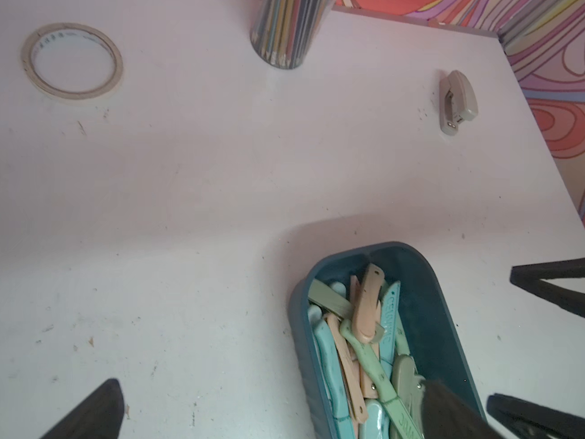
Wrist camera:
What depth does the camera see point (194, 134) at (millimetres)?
Around 338 mm
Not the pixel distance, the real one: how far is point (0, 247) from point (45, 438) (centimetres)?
Around 25.6 cm
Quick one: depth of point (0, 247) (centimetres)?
Around 23.2 cm
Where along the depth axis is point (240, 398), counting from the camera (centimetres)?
Around 27.3 cm
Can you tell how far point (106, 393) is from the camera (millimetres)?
Around 81 mm
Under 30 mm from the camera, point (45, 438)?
No
